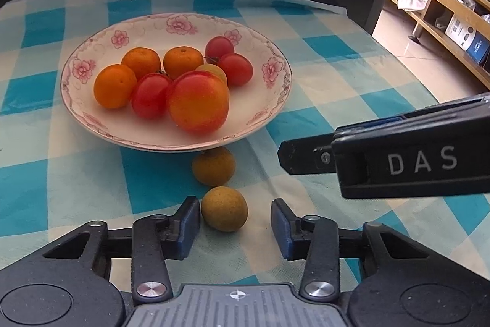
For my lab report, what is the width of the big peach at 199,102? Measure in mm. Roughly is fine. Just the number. 40
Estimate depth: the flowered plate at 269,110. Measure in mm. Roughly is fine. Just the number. 195
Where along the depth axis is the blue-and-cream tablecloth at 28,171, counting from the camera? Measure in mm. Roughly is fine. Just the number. 162
